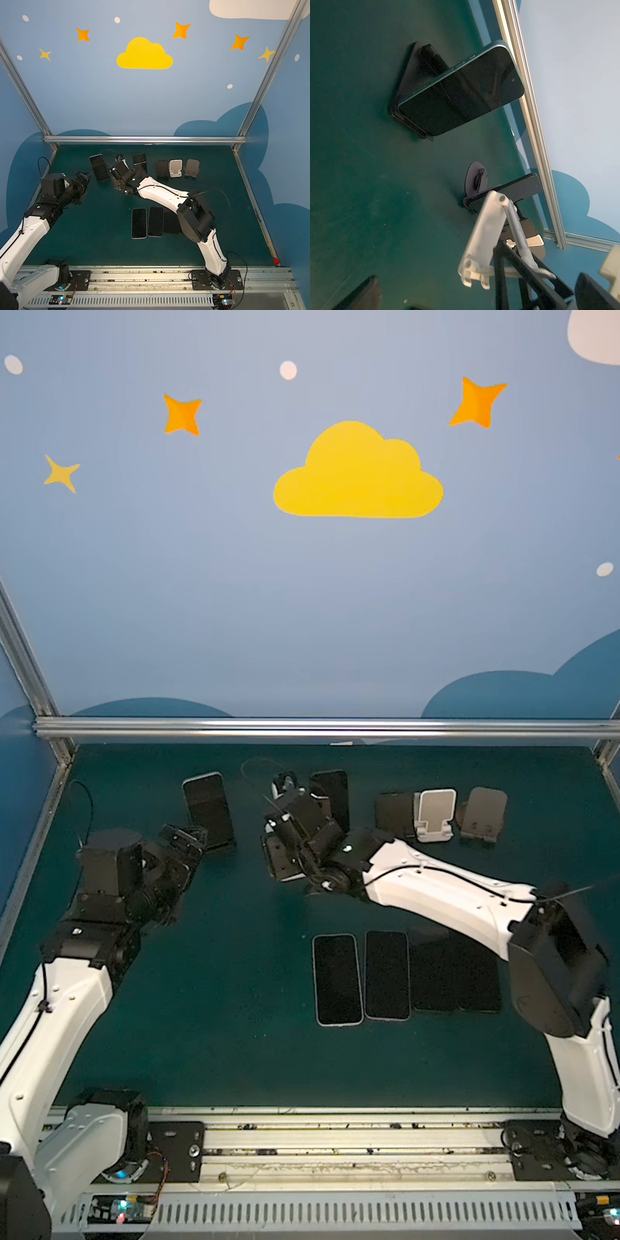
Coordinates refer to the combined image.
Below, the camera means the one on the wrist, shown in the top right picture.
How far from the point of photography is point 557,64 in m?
0.409

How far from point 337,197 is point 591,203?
71.9cm

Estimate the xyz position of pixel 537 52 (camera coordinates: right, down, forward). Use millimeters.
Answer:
(154, -199, 411)

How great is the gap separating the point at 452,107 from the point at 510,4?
22.9cm

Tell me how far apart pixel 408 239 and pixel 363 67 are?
0.213 metres

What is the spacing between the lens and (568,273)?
0.723 meters

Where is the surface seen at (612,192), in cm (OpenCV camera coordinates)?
(45.7, 11.0, 56.1)

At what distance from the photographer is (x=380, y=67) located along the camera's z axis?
10.01 inches

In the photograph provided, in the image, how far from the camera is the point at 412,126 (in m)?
0.275

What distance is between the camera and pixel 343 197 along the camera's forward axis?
215 mm

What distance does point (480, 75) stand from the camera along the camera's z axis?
0.205 metres

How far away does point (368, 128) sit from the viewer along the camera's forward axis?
0.783ft

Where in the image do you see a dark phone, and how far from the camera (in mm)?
[463, 94], 225 mm

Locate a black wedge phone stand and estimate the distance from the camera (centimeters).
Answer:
[415,70], 28.4 centimeters

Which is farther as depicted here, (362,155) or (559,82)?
(559,82)

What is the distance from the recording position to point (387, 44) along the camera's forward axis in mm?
263

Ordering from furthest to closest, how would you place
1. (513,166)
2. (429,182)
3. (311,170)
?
(513,166)
(429,182)
(311,170)

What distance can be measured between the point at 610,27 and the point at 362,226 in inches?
18.91

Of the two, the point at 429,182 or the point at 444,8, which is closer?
the point at 429,182

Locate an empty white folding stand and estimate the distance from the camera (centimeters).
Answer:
(484, 234), 24.0 centimeters
